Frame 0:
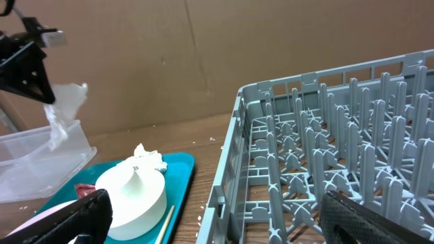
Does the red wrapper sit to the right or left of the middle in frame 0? left
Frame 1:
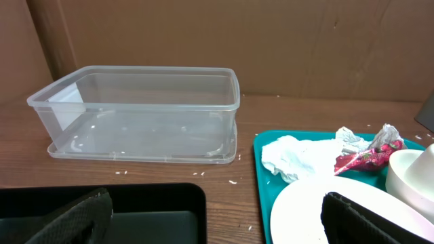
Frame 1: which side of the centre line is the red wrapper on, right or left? right
